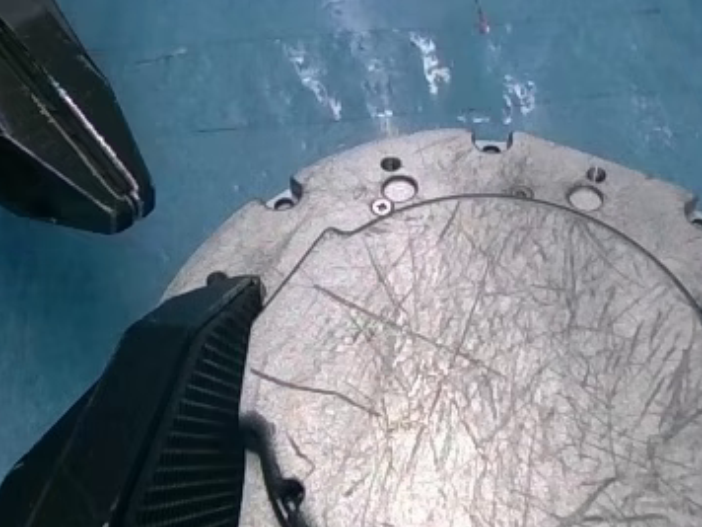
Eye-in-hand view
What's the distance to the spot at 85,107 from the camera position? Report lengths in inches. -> 4.3 in
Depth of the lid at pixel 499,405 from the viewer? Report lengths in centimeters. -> 8.7 cm
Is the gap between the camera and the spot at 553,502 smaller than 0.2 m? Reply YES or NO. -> YES
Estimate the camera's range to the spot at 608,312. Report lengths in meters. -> 0.092 m
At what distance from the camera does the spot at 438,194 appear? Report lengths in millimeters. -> 104 mm
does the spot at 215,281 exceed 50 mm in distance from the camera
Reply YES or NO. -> YES
